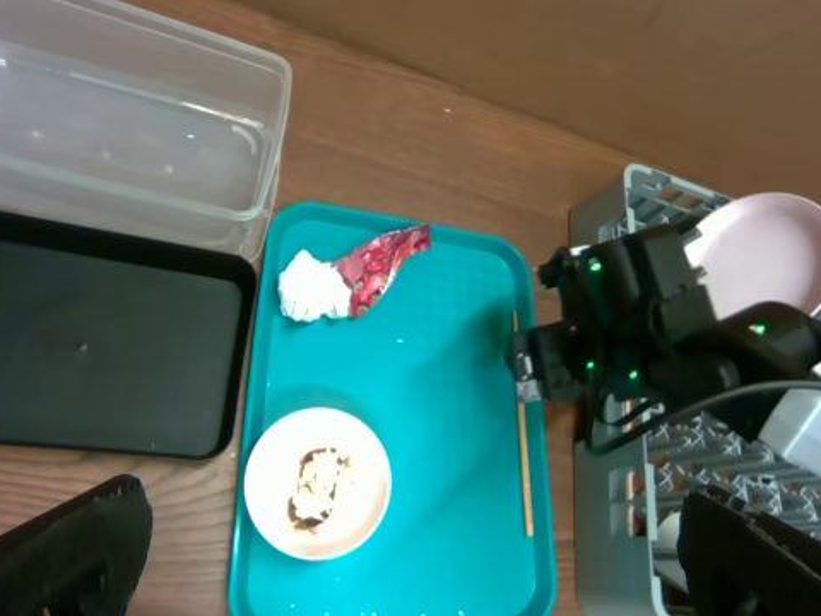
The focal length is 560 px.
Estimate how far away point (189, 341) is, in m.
0.502
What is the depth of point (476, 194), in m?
0.689
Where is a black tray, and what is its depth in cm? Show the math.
Pixel: (60, 331)
Edges: (50, 445), (67, 225)
Size in the image = sqrt((67 - 50)^2 + (445 - 225)^2) = 221 px
True size ≈ 18.5 cm
Depth = focal length * true size / size in the image = 560 * 18.5 / 221 = 46.9 cm
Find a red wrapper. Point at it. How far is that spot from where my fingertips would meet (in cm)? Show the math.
Where the fingertips would meet: at (411, 507), depth ≈ 9.5 cm
Red wrapper: at (368, 267), depth ≈ 55.4 cm
Ahead = object depth - fingertip depth = 55.4 - 9.5 = 45.9 cm
Right of the fingertips ≈ -4.8 cm
Down from the fingertips ≈ -7.6 cm
Total distance = sqrt(ahead^2 + right^2 + down^2) = sqrt(45.9^2 + (-4.8)^2 + (-7.6)^2) = 46.8 cm
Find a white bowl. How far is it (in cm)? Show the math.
Pixel: (315, 428)
Edges: (264, 538), (370, 431)
Size in the image = sqrt((370 - 264)^2 + (538 - 431)^2) = 151 px
True size ≈ 12.2 cm
Depth = focal length * true size / size in the image = 560 * 12.2 / 151 = 45.2 cm
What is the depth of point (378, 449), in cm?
49.4
